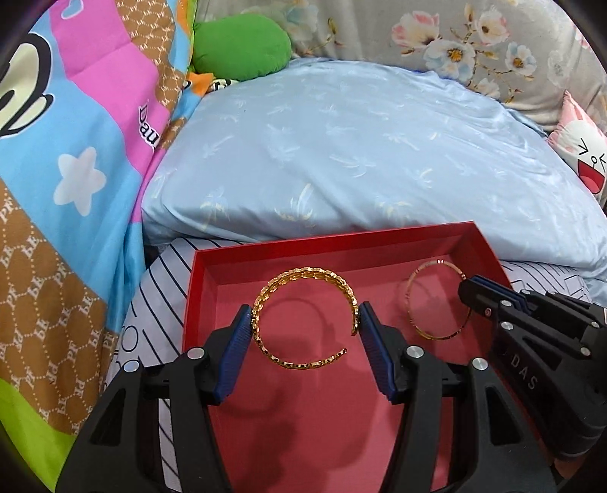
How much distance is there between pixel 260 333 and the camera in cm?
16.8

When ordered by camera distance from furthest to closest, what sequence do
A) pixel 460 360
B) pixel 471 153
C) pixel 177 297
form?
pixel 471 153, pixel 177 297, pixel 460 360

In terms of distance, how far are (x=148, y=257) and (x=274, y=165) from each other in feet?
0.60

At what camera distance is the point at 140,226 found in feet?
0.71

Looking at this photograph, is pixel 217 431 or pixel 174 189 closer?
pixel 217 431

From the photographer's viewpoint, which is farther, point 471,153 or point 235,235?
point 471,153

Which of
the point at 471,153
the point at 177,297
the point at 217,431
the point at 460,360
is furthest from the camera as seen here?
the point at 471,153

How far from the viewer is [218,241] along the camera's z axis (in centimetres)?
22.8

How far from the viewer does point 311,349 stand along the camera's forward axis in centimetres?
16.0

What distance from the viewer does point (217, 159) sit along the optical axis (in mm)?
251

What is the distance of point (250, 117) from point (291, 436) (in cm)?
40.3

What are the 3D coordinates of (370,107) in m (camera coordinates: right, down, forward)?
(0.124, -0.255, 0.362)

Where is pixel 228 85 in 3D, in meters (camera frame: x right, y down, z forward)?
(-0.205, -0.444, 0.510)

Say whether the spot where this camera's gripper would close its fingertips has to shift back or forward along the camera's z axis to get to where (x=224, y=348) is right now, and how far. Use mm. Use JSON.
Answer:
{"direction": "back", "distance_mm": 54}

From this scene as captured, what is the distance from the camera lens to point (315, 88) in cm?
44.2

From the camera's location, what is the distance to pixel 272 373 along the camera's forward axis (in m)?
0.15

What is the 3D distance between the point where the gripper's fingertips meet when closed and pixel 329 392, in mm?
71

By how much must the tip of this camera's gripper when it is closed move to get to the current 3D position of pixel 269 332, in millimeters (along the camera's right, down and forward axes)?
(-26, 31, 38)

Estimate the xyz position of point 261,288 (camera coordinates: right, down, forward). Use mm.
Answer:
(-35, 35, 190)

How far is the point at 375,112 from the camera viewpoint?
348 millimetres

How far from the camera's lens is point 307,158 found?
244 millimetres

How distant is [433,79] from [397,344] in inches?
35.85

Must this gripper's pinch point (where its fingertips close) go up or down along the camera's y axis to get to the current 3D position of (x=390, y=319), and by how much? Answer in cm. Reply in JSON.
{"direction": "down", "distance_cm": 2.4}

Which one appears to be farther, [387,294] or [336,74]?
[336,74]

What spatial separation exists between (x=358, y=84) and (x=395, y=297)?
0.55 meters

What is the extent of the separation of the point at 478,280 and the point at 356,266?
102 mm

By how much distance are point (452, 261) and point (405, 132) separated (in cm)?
21.7
